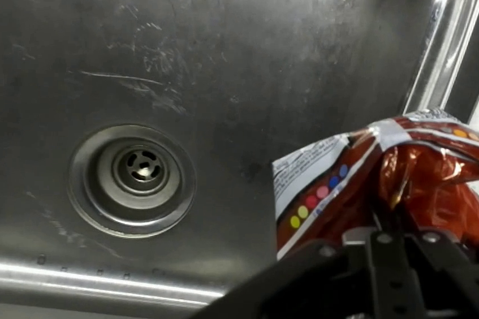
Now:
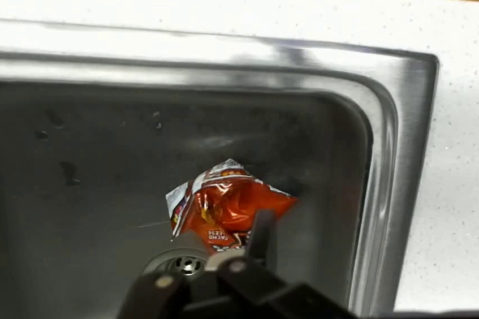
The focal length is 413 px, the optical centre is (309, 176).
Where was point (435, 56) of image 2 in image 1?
out of view
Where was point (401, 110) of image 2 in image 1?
out of view
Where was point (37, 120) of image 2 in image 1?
out of view
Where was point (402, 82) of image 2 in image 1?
out of view
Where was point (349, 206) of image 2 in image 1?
[392, 77]
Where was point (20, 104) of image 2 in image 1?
out of view
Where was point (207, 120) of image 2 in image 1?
out of view
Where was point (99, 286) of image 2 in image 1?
[15, 150]
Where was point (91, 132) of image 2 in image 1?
out of view
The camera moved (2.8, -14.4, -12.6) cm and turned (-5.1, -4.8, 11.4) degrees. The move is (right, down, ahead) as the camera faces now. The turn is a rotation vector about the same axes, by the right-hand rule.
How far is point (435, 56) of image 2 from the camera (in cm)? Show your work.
Same point in image 1: out of view, so can't triangulate
Depth by eye ~ 34.5 cm
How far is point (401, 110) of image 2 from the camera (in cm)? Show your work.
Same point in image 1: out of view, so can't triangulate
Depth by eye ~ 35.6 cm
